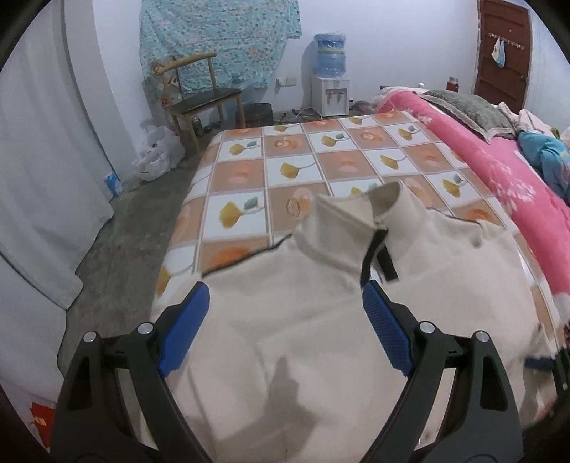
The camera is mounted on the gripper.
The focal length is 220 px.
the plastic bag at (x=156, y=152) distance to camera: 126.9 cm.
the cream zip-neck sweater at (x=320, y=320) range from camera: 19.1 cm.
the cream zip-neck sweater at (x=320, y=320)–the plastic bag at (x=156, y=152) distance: 155.6 cm.
